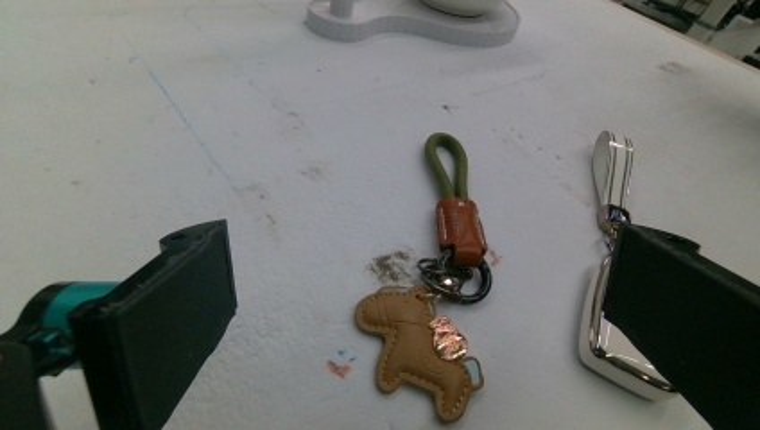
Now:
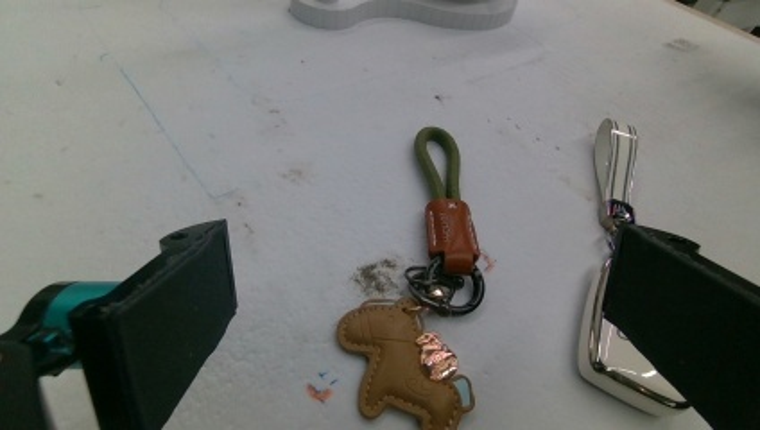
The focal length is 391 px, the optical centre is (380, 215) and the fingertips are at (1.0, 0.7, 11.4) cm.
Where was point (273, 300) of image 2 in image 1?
[295, 284]
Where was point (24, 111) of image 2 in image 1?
[61, 106]
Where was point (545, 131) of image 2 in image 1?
[547, 141]
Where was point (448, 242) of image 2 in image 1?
[458, 236]
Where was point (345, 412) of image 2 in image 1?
[363, 387]
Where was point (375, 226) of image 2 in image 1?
[389, 221]
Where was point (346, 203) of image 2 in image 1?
[362, 199]
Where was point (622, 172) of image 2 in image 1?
[619, 181]
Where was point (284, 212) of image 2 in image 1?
[303, 205]
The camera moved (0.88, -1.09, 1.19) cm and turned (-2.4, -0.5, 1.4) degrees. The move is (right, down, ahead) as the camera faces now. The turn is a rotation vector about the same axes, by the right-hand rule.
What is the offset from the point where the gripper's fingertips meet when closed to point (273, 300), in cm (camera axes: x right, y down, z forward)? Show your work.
In image 1: (295, 284)
Lens distortion: small
Corrected for the turn = (295, 284) rotated by (2.4, 0.5, -1.4) degrees = (301, 269)
Disparity in y = 269 - 300 = -31 px
Pixels from centre = 269 - 215 = 54 px
Depth = (focal length * move down - pixels from centre * move ahead) / disparity = (391 * (-1.09) - 54 * 1.19) / (-31) = (-426.19 - 64.26) / (-31) = -490.45 / (-31) = 15.8 cm
Right of the camera = (x - centre x) * depth / focal length = (273 - 380) * 15.8 / 391 = -4.3 cm
Down from the camera = (y - centre y) * depth / focal length = (300 - 215) * 15.8 / 391 = 3.4 cm
From the fingertips = (right, down, depth) - fingertips = (-4.3, 3.4, 15.8) - (1.0, 0.7, 11.4) = (-5.3, 2.7, 4.4) cm
Between the fingers? no
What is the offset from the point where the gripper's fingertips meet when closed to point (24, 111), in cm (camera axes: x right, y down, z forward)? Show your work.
In image 1: (61, 106)
Lens distortion: small
Corrected for the turn = (61, 106) rotated by (2.4, 0.5, -1.4) degrees = (60, 97)
Disparity in x = 60 - 24 = 36 px
Pixels from centre = 60 - 380 = -320 px
Depth = (focal length * move right - pixels from centre * move ahead) / disparity = (391 * 0.88 - (-320) * 1.19) / 36 = (344.08 - (-380.8)) / 36 = 724.88 / 36 = 20.1 cm
Right of the camera ≈ -18.5 cm
Down from the camera ≈ -5.4 cm
From the fingertips = (right, down, depth) - fingertips = (-18.5, -5.4, 20.1) - (1.0, 0.7, 11.4) = (-19.5, -6.1, 8.7) cm
Between the fingers? no
